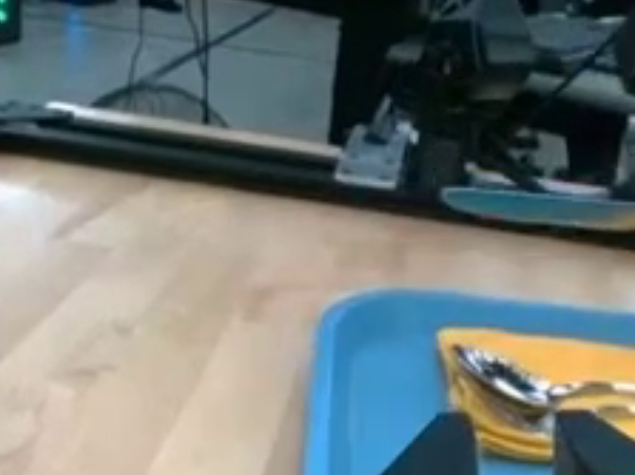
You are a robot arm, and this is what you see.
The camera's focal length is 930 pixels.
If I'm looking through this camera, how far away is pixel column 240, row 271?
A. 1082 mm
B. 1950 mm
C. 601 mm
C

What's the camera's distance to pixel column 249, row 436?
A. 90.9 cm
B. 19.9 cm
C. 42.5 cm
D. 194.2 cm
C

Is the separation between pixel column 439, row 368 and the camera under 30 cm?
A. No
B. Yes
A

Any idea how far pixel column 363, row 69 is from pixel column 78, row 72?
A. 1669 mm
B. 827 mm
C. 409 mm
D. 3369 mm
D

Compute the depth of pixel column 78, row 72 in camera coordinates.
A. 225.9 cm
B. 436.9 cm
B

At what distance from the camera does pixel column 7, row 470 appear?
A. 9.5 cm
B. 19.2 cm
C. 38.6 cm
C

